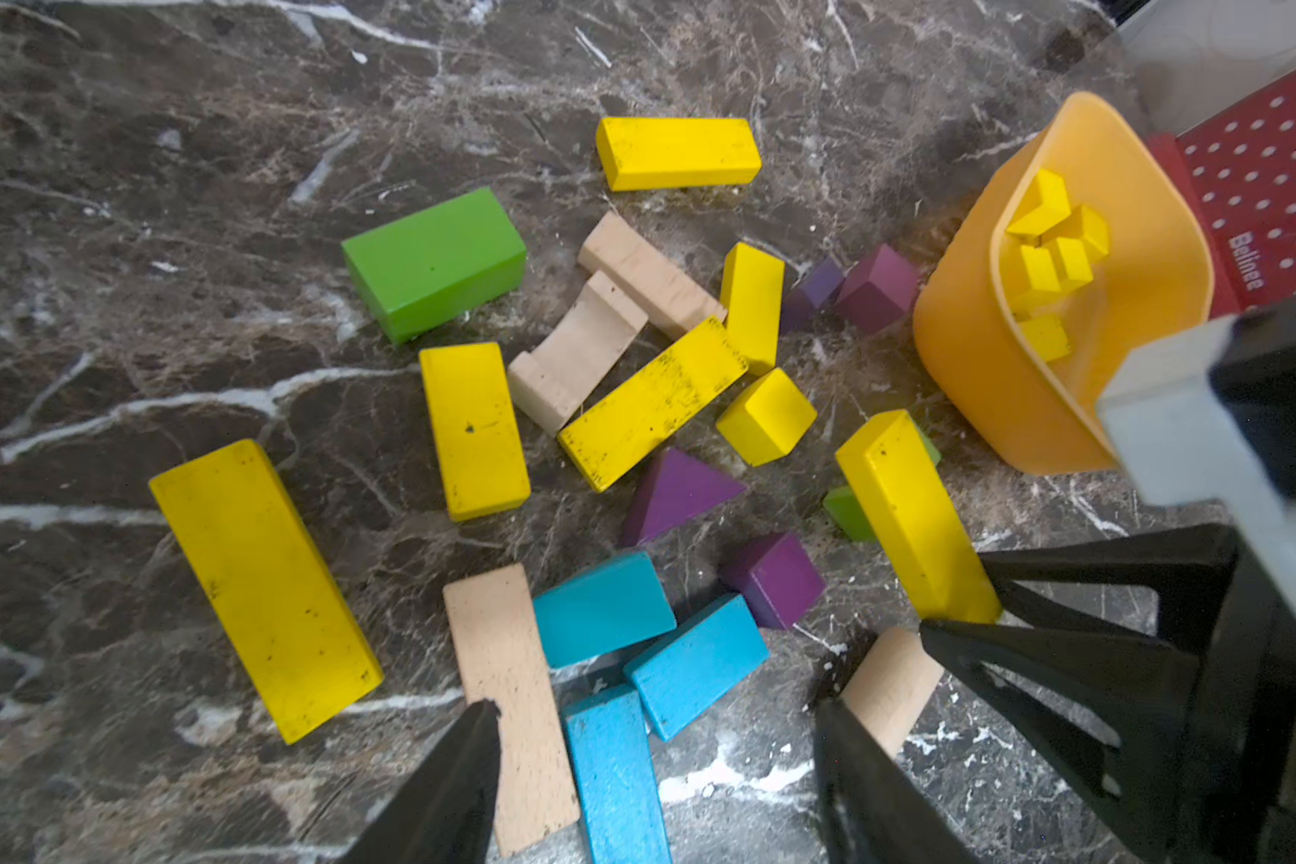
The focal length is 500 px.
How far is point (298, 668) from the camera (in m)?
0.160
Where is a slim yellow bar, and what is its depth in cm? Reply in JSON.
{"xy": [291, 628], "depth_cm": 16.2}
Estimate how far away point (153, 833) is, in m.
0.151
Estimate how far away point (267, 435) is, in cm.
18.3
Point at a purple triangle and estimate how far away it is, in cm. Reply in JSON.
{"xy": [684, 488], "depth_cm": 20.7}
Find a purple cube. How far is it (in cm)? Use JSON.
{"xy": [773, 572], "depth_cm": 21.5}
